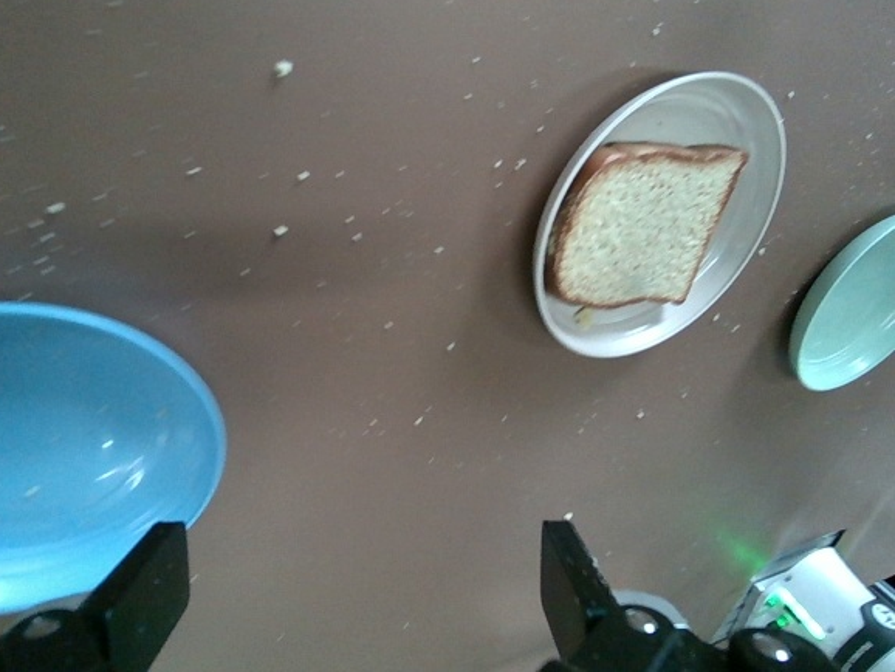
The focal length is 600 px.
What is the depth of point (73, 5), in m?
0.23
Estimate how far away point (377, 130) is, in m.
0.30
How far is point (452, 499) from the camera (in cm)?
49.3
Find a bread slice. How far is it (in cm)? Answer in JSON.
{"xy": [644, 203], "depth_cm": 37.4}
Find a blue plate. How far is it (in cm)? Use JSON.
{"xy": [61, 432], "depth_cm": 31.4}
